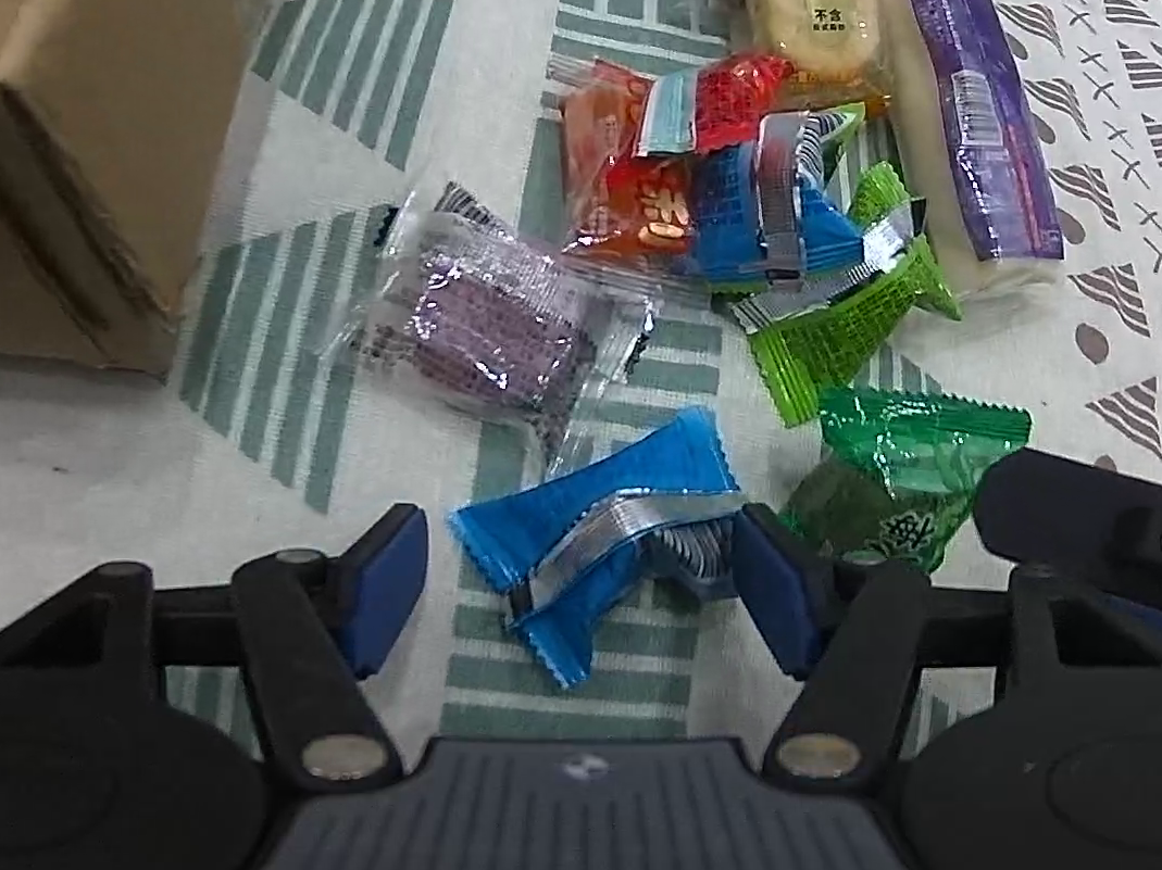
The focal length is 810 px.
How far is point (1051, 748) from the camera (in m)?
0.054
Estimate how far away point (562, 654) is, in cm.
14.9
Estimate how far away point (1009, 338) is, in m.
0.217
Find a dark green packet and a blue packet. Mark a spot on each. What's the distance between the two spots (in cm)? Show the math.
Dark green packet: pixel (907, 457), depth ≈ 15.3 cm
Blue packet: pixel (569, 545), depth ≈ 14.7 cm
Offset in the image plane ≈ 7.0 cm
Depth offset = 15.3 - 14.7 = 0.6 cm
Straight-line distance = √(offset in the image plane² + depth offset²) = √(7.0² + 0.6²) = 7.0 cm
